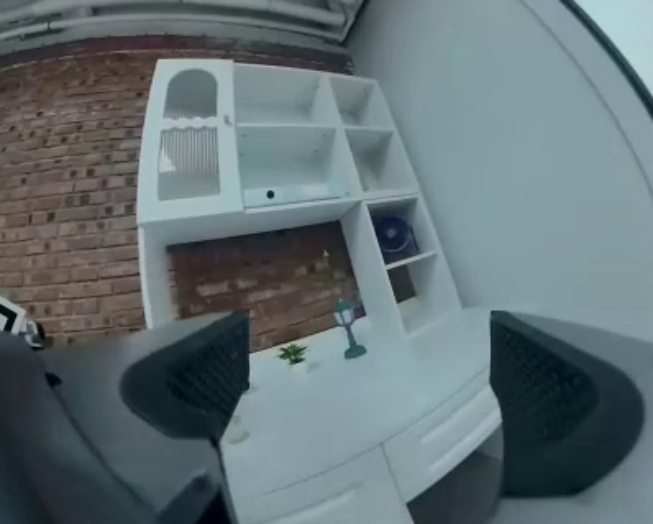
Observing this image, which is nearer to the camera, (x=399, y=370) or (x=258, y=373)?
(x=399, y=370)

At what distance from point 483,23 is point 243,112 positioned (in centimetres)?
112.6

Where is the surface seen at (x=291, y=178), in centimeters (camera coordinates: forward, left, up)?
(103.6, 16.1, 35.8)

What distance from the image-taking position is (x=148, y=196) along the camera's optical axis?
2.051 feet

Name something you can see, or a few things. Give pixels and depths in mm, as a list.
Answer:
- fan (396, 232): 937 mm

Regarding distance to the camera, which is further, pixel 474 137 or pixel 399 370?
pixel 474 137

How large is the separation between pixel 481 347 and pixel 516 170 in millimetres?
598

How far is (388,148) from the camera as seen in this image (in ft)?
3.409

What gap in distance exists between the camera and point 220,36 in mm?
1123

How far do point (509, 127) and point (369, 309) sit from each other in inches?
34.30

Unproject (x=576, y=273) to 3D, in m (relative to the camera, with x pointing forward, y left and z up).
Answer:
(0.566, -0.772, -0.089)

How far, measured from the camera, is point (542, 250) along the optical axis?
65.4 centimetres

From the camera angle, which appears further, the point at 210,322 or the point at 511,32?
the point at 511,32

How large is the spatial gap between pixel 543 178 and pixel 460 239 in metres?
0.420

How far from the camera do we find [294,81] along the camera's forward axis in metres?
0.925

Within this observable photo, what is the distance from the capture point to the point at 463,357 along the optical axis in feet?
1.851

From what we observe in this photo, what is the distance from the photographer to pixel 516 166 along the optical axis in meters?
0.658

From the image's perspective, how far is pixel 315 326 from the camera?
106.2 centimetres
